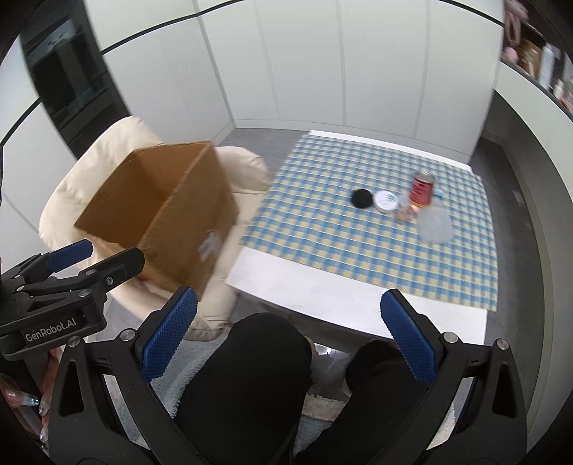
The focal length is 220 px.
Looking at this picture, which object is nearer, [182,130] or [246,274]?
[246,274]

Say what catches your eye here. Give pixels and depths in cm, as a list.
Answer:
- white table (322, 286): 39.5 cm

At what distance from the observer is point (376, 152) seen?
58.3 centimetres

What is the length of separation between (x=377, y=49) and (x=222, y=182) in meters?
1.101

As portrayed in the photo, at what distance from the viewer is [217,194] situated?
46.3cm

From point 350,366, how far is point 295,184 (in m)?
0.622

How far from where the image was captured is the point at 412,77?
0.861 metres

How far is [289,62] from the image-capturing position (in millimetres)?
1078

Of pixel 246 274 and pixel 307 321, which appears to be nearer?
pixel 246 274

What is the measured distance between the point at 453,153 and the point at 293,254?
139.0 centimetres

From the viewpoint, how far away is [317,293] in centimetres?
38.9

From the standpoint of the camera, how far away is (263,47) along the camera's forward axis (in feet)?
3.363

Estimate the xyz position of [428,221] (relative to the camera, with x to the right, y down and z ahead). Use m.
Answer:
(0.306, -0.012, 0.412)

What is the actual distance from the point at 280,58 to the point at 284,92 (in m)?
0.251

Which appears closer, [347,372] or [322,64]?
[347,372]

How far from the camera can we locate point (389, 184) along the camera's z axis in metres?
0.508

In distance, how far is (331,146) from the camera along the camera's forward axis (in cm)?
62.2

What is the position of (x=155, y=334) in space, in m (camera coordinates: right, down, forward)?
(-0.050, 0.042, 0.066)
